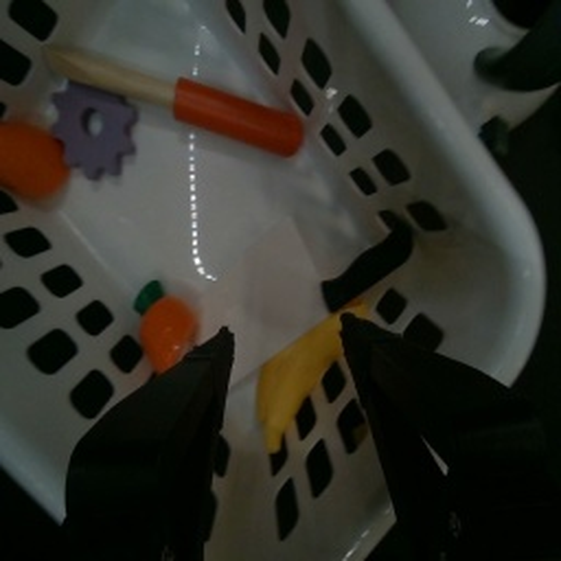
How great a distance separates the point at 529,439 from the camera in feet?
0.234

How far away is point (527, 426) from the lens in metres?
0.072

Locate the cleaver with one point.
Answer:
[367,268]

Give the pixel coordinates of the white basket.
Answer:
[450,167]

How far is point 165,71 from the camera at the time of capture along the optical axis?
0.228 meters
